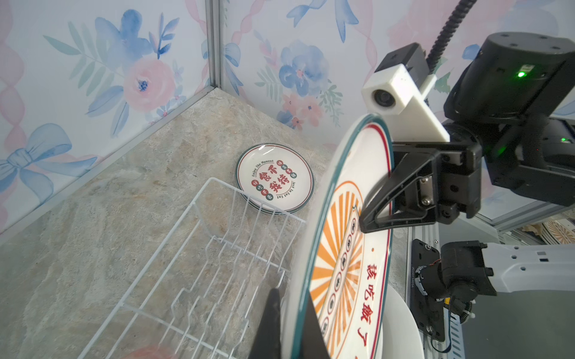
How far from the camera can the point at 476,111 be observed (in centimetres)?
19.5

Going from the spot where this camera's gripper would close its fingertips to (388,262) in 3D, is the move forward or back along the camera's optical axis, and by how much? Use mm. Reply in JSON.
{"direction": "forward", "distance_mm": 124}

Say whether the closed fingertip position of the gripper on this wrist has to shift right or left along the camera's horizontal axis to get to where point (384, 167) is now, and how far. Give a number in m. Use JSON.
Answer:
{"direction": "right", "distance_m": 0.089}

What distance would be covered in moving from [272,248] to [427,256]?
15.52 inches

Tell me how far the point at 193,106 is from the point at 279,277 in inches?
20.04

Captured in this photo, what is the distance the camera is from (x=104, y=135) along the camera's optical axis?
443 millimetres

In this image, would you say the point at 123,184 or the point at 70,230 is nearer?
the point at 70,230

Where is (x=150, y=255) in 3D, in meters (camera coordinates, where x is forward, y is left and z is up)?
(0.371, 0.244, -0.123)

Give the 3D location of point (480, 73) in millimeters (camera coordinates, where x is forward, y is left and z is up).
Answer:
(184, -180, 94)

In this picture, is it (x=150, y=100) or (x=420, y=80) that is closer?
(x=420, y=80)

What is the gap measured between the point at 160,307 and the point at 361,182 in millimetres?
372

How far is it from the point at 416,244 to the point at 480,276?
172mm

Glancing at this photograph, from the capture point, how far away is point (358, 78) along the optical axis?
1.728 feet

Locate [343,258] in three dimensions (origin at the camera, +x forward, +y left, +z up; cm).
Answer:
(14.9, -4.5, -5.1)

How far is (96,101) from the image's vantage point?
1.318ft

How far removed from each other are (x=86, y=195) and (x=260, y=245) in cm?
35.7

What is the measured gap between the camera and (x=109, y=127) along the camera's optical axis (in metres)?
0.447

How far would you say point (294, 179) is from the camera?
0.529m

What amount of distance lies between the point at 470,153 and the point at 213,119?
57.4 cm

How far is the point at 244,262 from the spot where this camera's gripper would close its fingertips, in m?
0.333

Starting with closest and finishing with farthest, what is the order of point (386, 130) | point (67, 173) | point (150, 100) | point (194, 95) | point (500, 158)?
point (386, 130), point (500, 158), point (67, 173), point (150, 100), point (194, 95)

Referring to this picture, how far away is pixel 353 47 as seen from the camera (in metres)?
0.487

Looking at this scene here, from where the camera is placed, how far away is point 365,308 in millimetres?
182

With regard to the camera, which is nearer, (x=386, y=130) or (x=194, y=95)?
(x=386, y=130)

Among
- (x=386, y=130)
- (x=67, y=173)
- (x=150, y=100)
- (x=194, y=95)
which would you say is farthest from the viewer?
(x=194, y=95)

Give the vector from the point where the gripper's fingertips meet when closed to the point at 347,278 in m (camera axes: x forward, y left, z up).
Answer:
(0.065, -0.052, -0.019)

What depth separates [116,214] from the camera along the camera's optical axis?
394 millimetres
